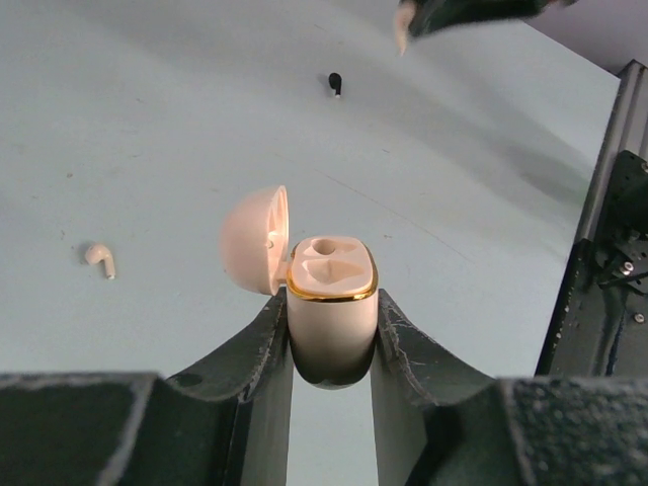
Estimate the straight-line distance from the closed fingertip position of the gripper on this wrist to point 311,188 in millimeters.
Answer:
297

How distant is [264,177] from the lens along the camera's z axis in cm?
43.2

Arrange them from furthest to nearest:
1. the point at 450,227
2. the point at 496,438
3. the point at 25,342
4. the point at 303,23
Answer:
the point at 303,23
the point at 450,227
the point at 25,342
the point at 496,438

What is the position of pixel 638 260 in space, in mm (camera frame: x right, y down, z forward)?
(349, 20, 466)

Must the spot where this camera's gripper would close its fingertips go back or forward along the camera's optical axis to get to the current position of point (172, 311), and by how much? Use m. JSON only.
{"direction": "forward", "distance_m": 0.210}

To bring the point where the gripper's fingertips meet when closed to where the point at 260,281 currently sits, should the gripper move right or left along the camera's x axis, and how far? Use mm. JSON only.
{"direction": "left", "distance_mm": 19}

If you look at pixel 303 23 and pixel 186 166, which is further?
pixel 303 23

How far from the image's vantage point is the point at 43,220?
371 mm

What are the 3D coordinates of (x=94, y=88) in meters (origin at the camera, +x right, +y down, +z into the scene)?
(-0.227, -0.153, 0.439)

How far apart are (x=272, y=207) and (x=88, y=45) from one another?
469 mm

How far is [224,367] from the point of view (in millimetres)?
84

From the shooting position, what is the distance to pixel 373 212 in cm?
44.0

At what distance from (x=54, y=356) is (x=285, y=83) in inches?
13.62

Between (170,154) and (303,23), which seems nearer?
(170,154)

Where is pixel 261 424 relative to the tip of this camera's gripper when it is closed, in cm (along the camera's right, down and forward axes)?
(-1.5, 1.2, -7.4)

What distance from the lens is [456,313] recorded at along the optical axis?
0.409 metres

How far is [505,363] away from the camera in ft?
1.298

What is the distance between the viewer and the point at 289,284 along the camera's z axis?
0.332ft

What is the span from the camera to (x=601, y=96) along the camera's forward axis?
604 mm

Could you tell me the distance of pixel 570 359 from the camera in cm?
40.7

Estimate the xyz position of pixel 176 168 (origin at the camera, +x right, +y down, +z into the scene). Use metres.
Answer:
(-0.139, -0.070, 0.417)

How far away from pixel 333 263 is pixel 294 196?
329mm

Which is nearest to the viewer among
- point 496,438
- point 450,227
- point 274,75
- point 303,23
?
point 496,438

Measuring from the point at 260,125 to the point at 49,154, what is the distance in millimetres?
196

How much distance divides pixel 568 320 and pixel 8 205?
523mm

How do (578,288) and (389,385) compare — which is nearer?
(389,385)

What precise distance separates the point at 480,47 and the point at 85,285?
0.562m
